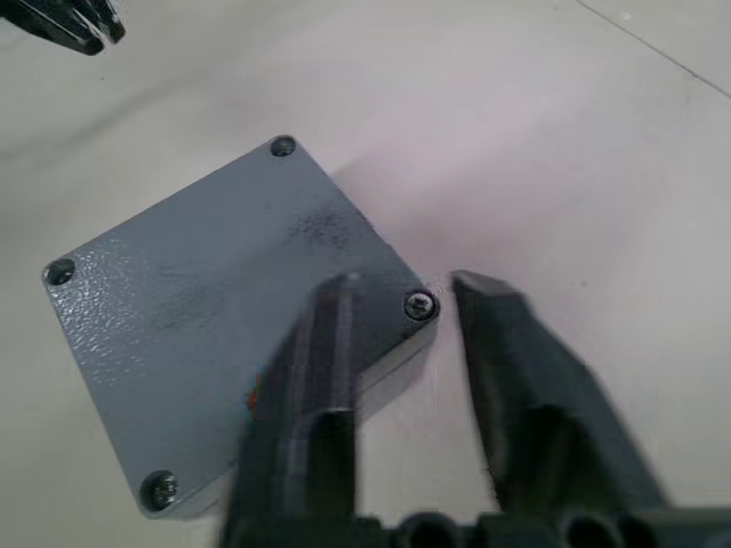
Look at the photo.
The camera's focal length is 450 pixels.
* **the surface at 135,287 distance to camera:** 11 cm.
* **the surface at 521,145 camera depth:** 19 cm.
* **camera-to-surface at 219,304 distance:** 11 cm.
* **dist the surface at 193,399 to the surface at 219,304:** 2 cm.
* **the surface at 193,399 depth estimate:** 10 cm.
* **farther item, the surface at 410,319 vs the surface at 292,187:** The surface at 292,187.
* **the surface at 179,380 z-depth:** 10 cm.
